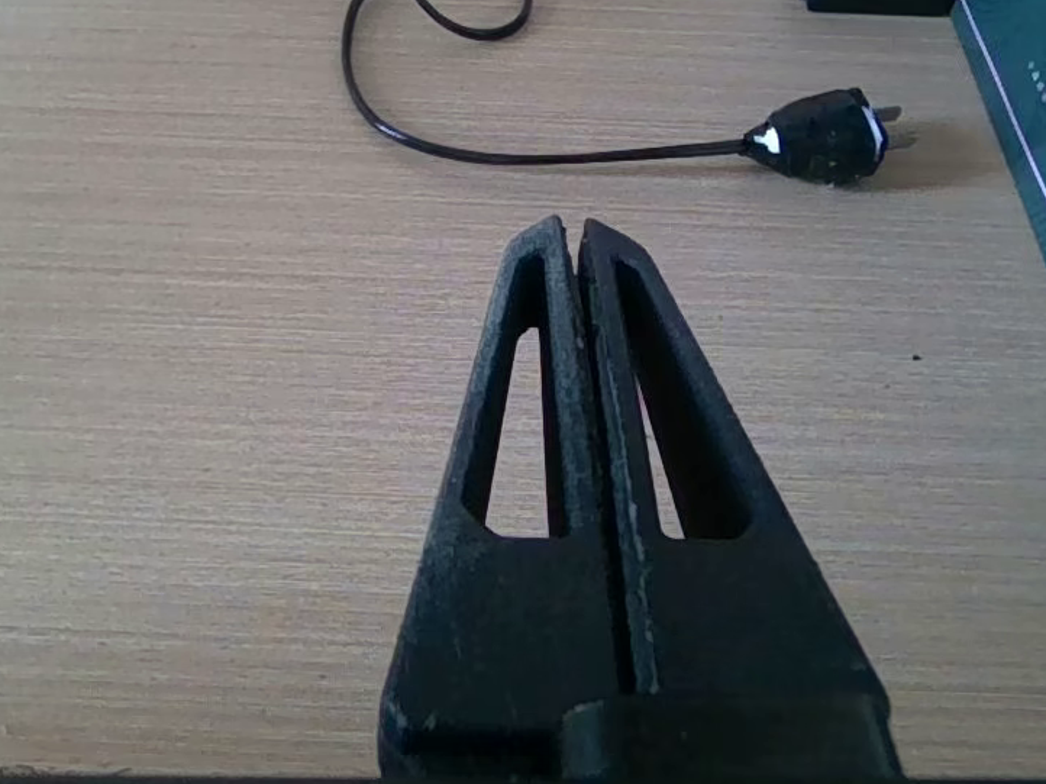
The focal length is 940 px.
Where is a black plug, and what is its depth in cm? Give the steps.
Pixel: (822, 139)
Edges: (766, 120), (891, 147)
Apparent size = √((891 - 766)² + (147 - 120)²) = 128 px
True size ≈ 4.9 cm
Depth = focal length · true size / apparent size = 940 · 4.9 / 128 = 36.0 cm
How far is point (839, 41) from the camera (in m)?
0.40
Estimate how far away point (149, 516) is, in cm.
26.3
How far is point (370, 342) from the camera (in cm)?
30.0
